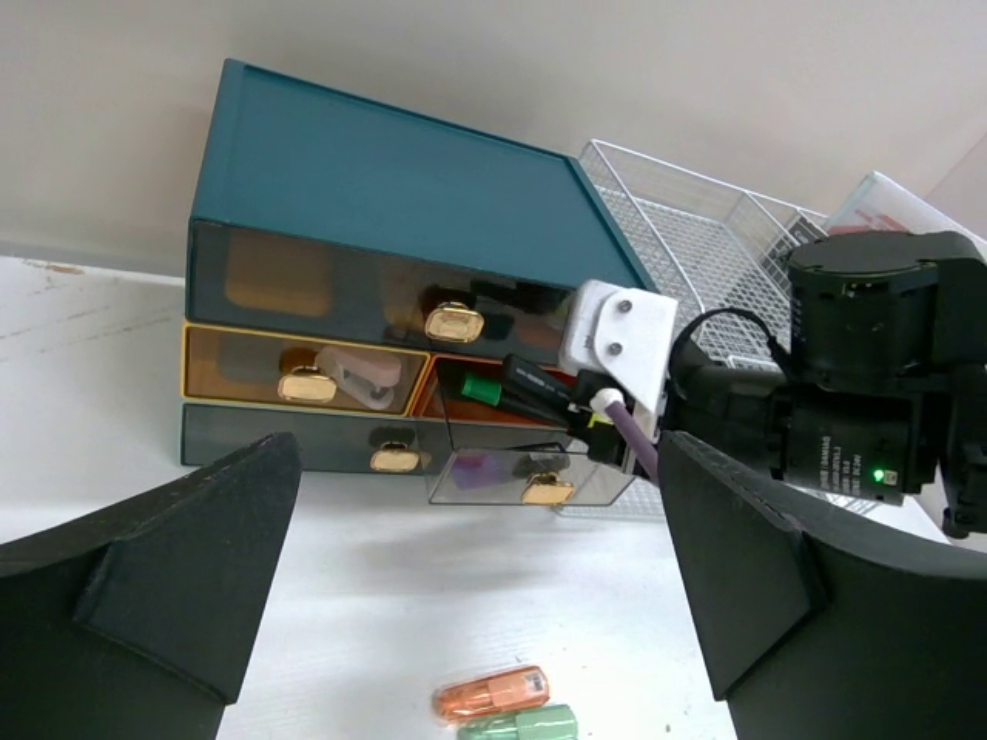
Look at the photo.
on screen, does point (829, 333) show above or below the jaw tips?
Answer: Above.
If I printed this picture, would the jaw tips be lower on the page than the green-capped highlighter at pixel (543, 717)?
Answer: No.
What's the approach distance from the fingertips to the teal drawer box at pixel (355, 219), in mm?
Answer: 237 mm.
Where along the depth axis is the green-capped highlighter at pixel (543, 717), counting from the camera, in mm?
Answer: 430 mm.
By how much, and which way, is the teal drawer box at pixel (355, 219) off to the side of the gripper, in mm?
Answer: Left 84 mm.
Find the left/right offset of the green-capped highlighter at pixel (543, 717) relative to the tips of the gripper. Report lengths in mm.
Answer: Right 39 mm.
